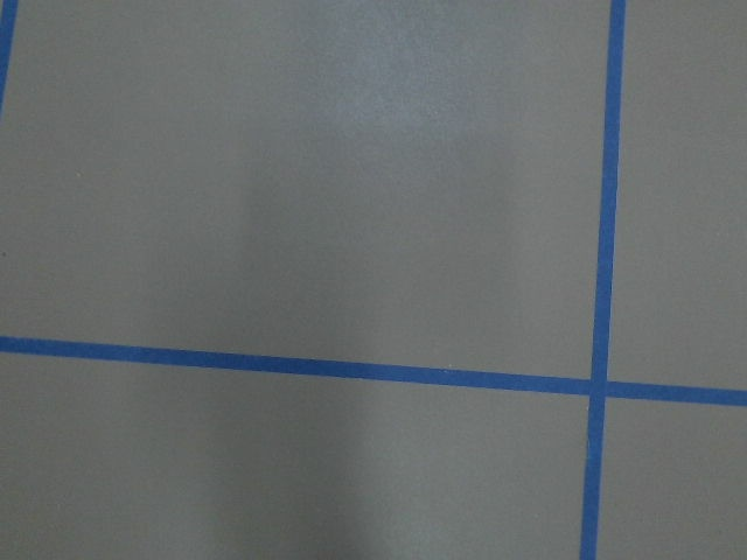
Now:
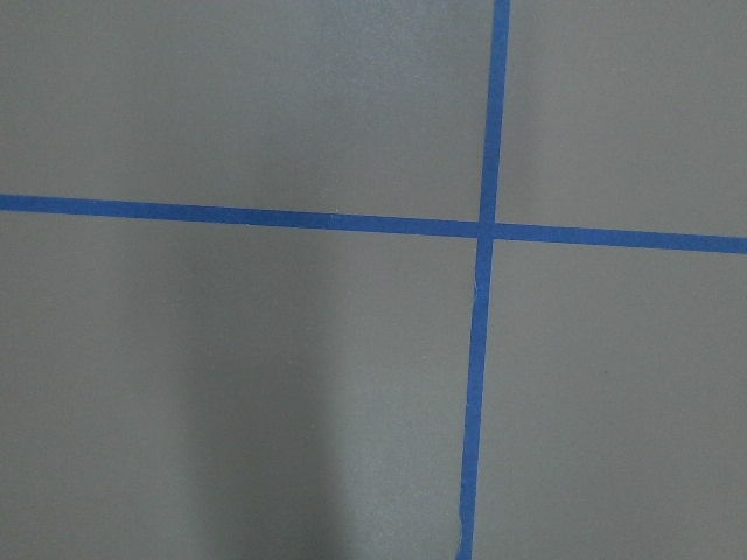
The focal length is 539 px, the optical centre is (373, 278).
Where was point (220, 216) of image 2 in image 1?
[333, 369]
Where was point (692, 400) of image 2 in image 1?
out of view
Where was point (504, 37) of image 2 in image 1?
[611, 201]
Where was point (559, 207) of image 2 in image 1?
[669, 365]
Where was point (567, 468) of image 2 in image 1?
out of view
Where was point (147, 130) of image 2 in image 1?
[264, 283]
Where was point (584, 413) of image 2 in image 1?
out of view
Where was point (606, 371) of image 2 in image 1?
[720, 533]
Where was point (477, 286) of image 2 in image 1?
[590, 444]
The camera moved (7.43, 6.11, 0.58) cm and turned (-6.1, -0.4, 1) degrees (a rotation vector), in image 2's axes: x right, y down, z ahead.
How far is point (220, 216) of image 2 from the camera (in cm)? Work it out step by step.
In image 1: (333, 369)
Lens distortion: small
Corrected for the turn = (333, 369) rotated by (6.1, 0.4, -1) degrees = (338, 311)
Parallax in x = 338 - 220 = 118 px
Pixels from centre = 338 - 373 = -35 px
Depth = (focal length * move right - pixels from centre * move ahead) / parallax = (539 * 7.43 - (-35) * 0.58) / 118 = (4004.77 - (-20.3)) / 118 = 4025.07 / 118 = 34.1 cm
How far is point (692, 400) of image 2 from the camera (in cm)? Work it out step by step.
In image 1: out of view, so can't triangulate
Estimated depth ~ 34.5 cm
